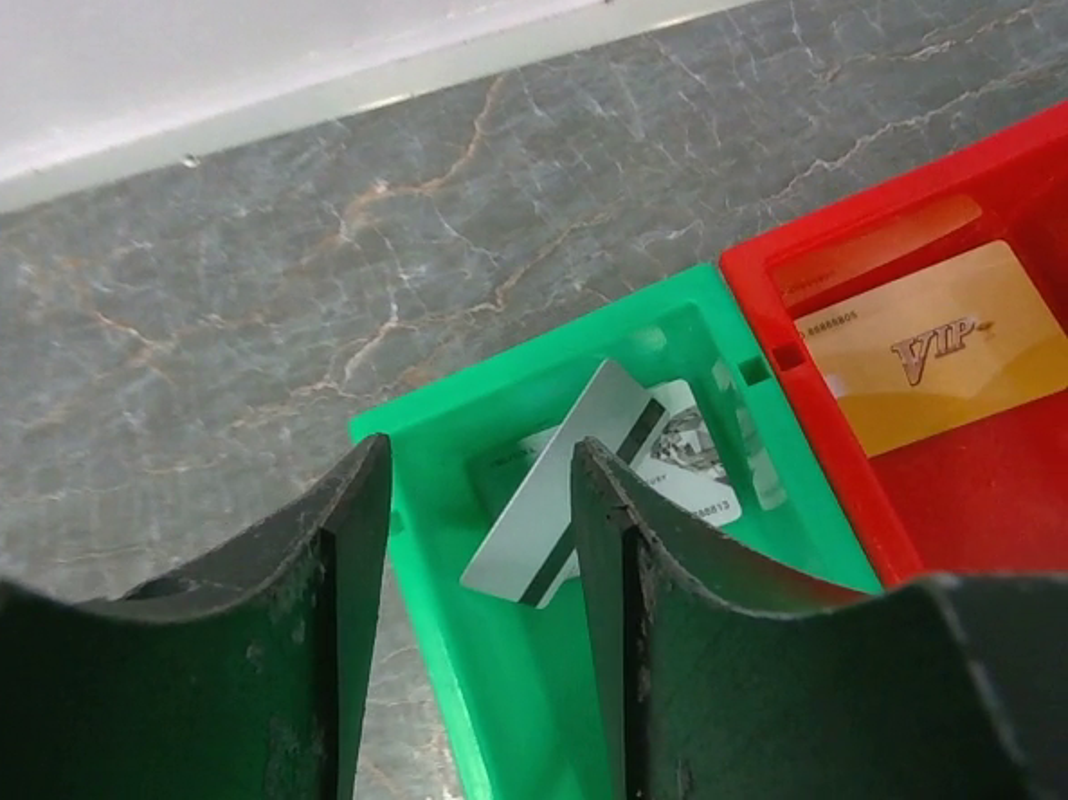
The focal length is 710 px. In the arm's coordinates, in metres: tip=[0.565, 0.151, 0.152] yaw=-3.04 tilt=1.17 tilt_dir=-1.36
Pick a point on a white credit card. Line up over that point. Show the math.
White credit card: at (654, 429)
Where the gripper would land: (547, 493)
Error right in the image: about 0.035 m
Error up in the image: about 0.025 m
Image right, in the arm's axes = (cos(yaw), sin(yaw)) = (cos(-3.04), sin(-3.04)) = (-0.995, -0.101)
Image up, in the arm's axes = (-sin(yaw), cos(yaw)) = (0.101, -0.995)
Move = error right * image right + error up * image up = 0.035 * (-0.995, -0.101) + 0.025 * (0.101, -0.995) = (-0.032, -0.028) m
New position = tip + move = (0.565, 0.151) + (-0.032, -0.028) = (0.533, 0.123) m
Distance to move = sqrt((-0.032)^2 + (-0.028)^2) = 0.043 m
Lined up before moving (within 0.02 m)? 0.043 >= 0.02, so no
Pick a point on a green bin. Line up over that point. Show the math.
Green bin: at (510, 665)
Where the gripper would land: (547, 493)
Error right in the image: about -0.017 m
Error up in the image: about -0.055 m
Image right, in the arm's axes = (cos(yaw), sin(yaw)) = (cos(-3.04), sin(-3.04)) = (-0.995, -0.101)
Image up, in the arm's axes = (-sin(yaw), cos(yaw)) = (0.101, -0.995)
Move = error right * image right + error up * image up = -0.017 * (-0.995, -0.101) + (-0.055) * (0.101, -0.995) = (0.011, 0.056) m
New position = tip + move = (0.565, 0.151) + (0.011, 0.056) = (0.576, 0.207) m
Distance to move = sqrt(0.011^2 + 0.056^2) = 0.057 m
Lined up before moving (within 0.02 m)? 0.057 >= 0.02, so no
